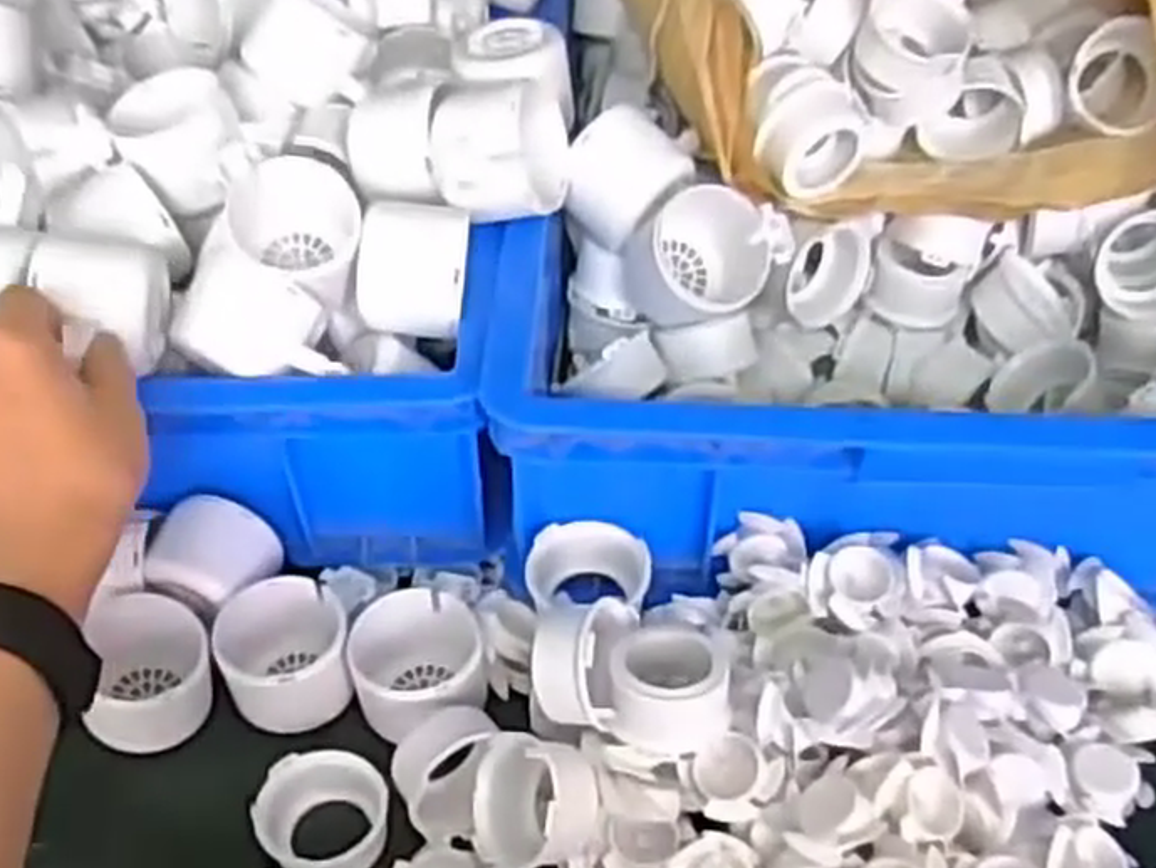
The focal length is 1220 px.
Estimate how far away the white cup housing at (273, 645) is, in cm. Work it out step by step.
Opposite edges: (281, 574), (281, 736)
Physical span ≈ 7.4 cm
Span in pixels = 736 - 574 = 162 px
Distance = focal length · physical span / span in pixels = 1220 · 7.4 / 162 = 55.7 cm
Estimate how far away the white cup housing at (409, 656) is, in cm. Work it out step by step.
Opposite edges: (397, 589), (397, 744)
Physical span ≈ 7.0 cm
Span in pixels = 744 - 589 = 155 px
Distance = focal length · physical span / span in pixels = 1220 · 7.0 / 155 = 55.1 cm
